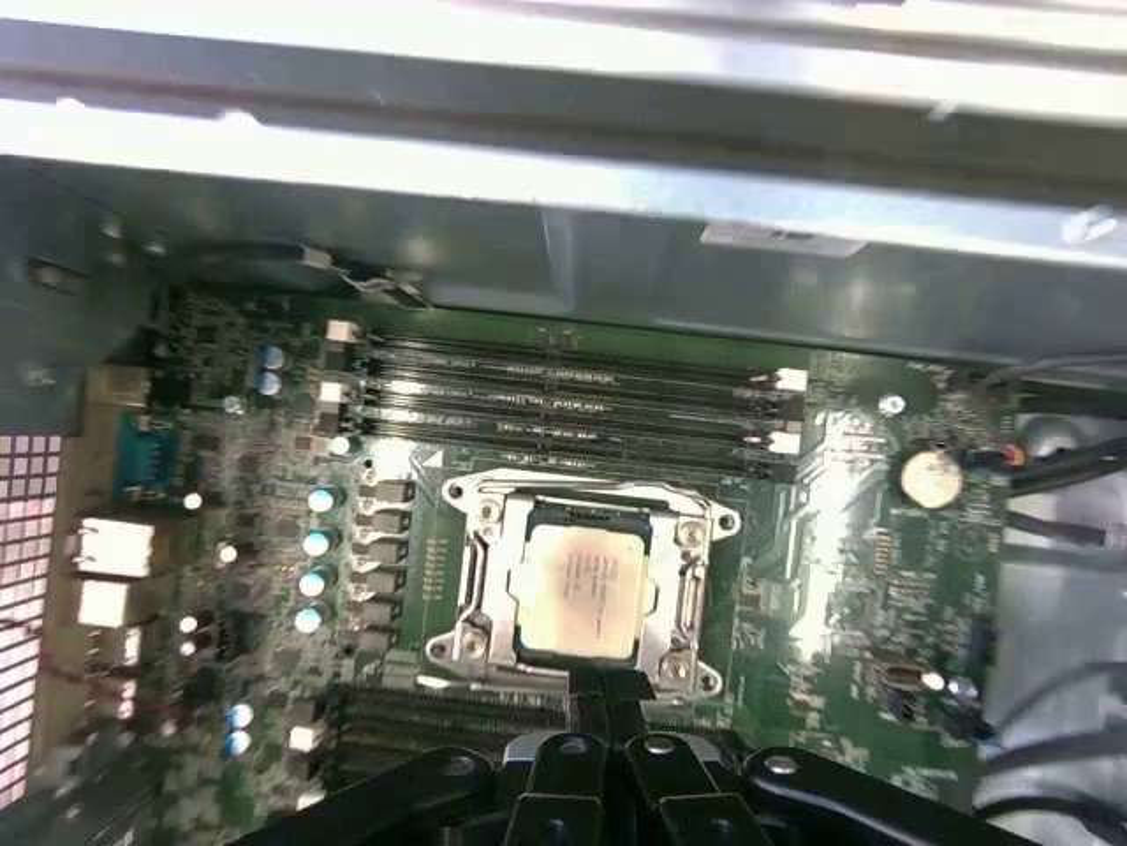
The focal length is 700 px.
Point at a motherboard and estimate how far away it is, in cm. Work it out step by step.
Position in the image: (448, 510)
Edges: (176, 565), (991, 619)
Span in the image = sqrt((991 - 176)^2 + (619 - 565)^2) = 817 px
True span: about 28.9 cm
Depth = focal length * true span / span in the image = 700 * 28.9 / 817 = 24.8 cm
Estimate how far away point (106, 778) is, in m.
0.24
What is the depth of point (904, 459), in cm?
24.2
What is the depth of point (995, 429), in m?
0.24
